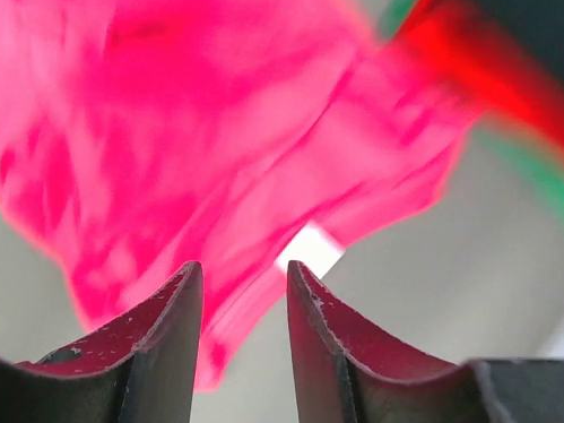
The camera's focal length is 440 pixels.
What's the distance to the pink cloth near [175, 104] from the camera position? In millimetres, please.
Answer:
From the viewpoint of this photo, the pink cloth near [175, 104] is 258 mm away.
What's the distance to the surface at [93, 308] from the camera position? In millimetres, please.
Answer:
From the viewpoint of this photo, the surface at [93, 308] is 268 mm away.
What's the distance to the surface at [284, 134] from the camera position? In millimetres, please.
Answer:
From the viewpoint of this photo, the surface at [284, 134] is 278 mm away.
What's the distance to the surface at [136, 301] from the camera position? In millimetres, please.
Answer:
From the viewpoint of this photo, the surface at [136, 301] is 272 mm away.
What's the distance to the surface at [198, 22] from the camera position? In millimetres, please.
Answer:
From the viewpoint of this photo, the surface at [198, 22] is 254 mm away.
What's the distance to the surface at [532, 71] from the camera position? In millimetres, please.
Answer:
From the viewpoint of this photo, the surface at [532, 71] is 226 mm away.
